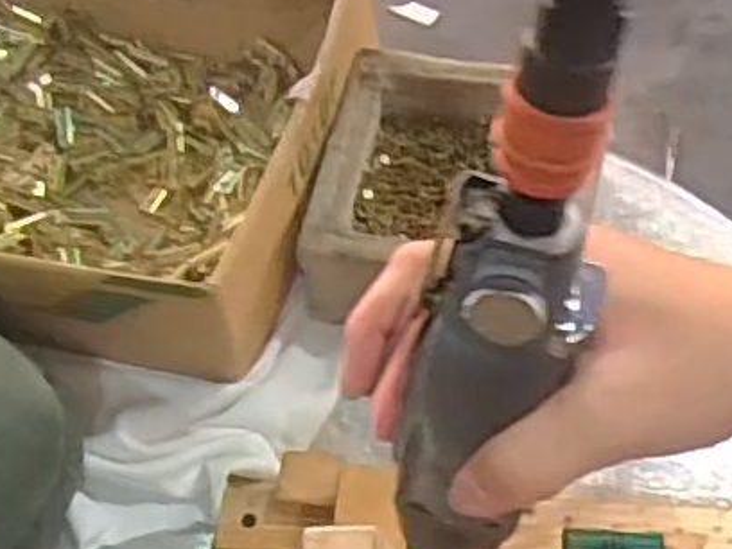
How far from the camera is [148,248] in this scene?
0.70 metres

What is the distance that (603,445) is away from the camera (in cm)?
33.5

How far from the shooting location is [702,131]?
178.1cm

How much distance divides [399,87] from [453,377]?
1.322 ft

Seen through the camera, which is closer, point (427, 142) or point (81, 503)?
point (81, 503)

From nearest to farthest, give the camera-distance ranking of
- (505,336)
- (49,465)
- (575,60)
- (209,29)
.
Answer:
(575,60), (505,336), (49,465), (209,29)

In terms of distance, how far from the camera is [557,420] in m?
0.34

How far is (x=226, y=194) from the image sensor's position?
715 millimetres

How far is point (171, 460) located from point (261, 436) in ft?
0.17

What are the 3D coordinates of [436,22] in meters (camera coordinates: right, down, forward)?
(0.132, -0.467, 2.045)

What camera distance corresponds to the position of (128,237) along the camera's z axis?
2.343 ft

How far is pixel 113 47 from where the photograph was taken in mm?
806

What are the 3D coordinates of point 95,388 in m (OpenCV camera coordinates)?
(-0.160, 0.068, 0.657)

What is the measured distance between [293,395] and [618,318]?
0.33 m

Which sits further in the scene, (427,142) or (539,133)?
(427,142)

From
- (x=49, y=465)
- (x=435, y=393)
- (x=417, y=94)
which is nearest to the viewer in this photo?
(x=435, y=393)

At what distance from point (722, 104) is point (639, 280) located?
5.070 ft

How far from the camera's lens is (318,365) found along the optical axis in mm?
659

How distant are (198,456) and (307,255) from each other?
130mm

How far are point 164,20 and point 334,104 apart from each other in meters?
0.21

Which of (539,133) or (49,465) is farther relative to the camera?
(49,465)

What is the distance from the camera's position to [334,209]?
649mm

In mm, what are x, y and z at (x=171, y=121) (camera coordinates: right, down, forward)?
(-135, -106, 764)
